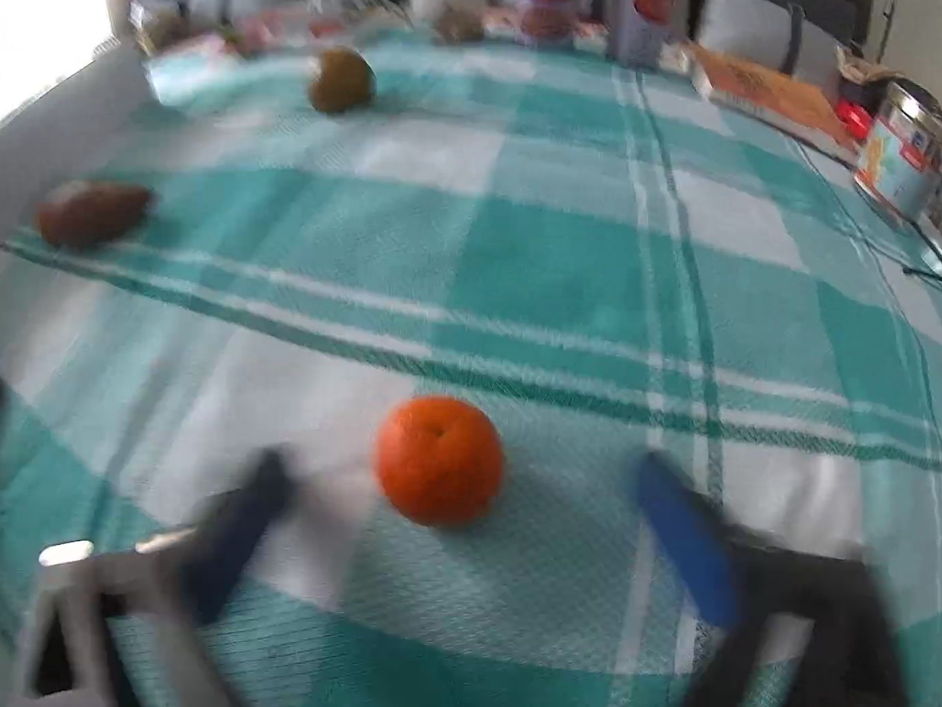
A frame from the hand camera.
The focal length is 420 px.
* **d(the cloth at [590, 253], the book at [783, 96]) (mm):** 415
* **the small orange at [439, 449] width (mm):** 31
